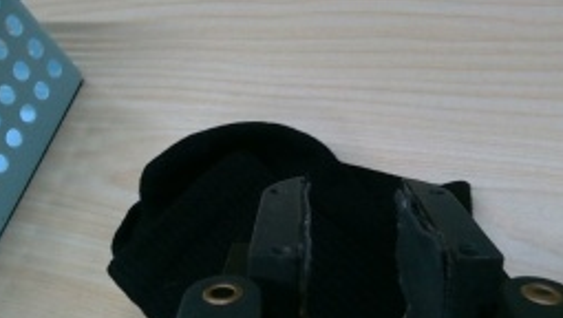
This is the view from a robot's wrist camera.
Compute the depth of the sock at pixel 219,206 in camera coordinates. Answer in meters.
It's roughly 0.199 m from the lens.
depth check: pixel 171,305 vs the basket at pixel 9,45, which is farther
The basket at pixel 9,45 is further.
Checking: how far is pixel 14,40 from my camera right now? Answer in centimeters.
I'd say 24.5 cm.
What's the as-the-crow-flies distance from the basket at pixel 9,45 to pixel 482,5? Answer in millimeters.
It's about 235 mm.
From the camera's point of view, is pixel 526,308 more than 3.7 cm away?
Yep
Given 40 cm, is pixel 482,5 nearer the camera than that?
Yep
